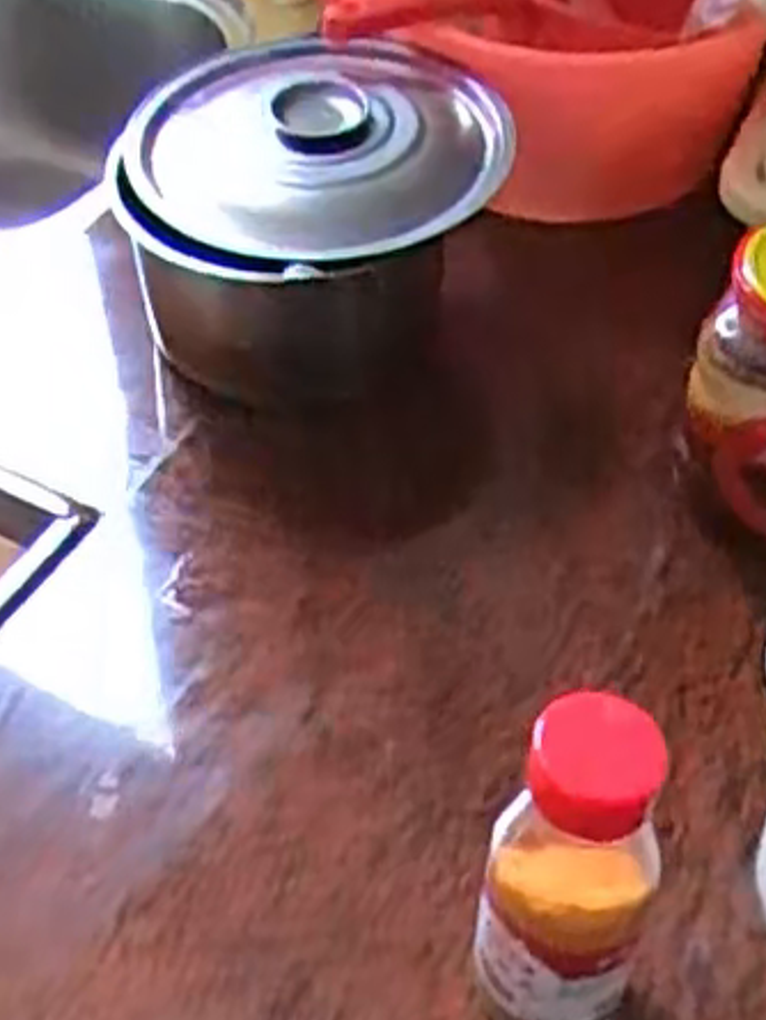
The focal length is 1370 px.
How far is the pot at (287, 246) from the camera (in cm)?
61.7
